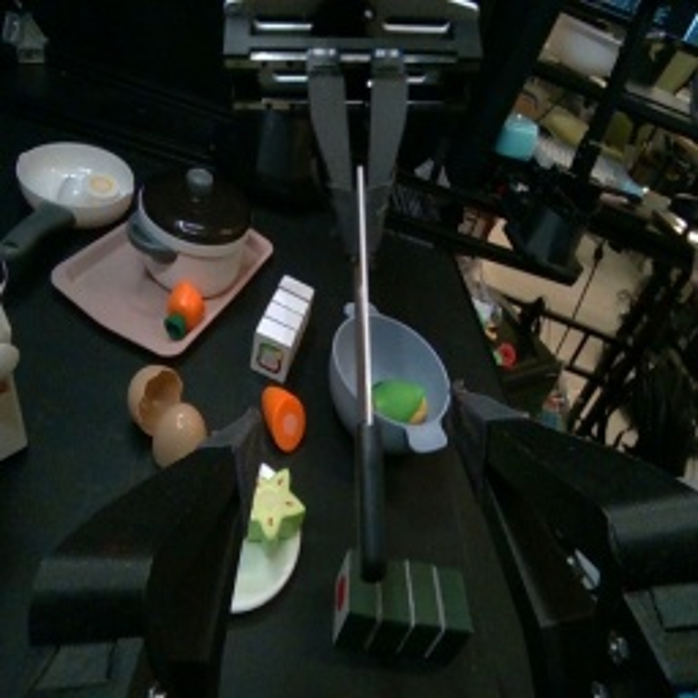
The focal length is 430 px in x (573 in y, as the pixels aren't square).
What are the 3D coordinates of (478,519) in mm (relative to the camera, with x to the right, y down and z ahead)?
(134, 122, 414)

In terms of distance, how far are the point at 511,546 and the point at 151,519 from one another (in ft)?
0.290

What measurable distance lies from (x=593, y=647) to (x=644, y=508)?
0.077 feet

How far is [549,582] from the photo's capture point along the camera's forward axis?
0.105 meters

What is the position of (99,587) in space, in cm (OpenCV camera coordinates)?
(-4.1, 3.0, 7.0)

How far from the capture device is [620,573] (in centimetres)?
7.1

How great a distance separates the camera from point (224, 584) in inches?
4.33

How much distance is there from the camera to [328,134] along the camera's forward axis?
0.773ft

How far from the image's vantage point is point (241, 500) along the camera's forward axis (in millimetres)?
124

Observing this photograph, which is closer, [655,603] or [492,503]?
[655,603]

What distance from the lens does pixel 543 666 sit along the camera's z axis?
0.326 feet

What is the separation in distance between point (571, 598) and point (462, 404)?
4.9cm

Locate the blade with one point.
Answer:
[363,355]

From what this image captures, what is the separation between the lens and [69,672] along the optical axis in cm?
6.8

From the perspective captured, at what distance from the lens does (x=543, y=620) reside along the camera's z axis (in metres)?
0.100

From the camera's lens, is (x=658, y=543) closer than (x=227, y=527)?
Yes
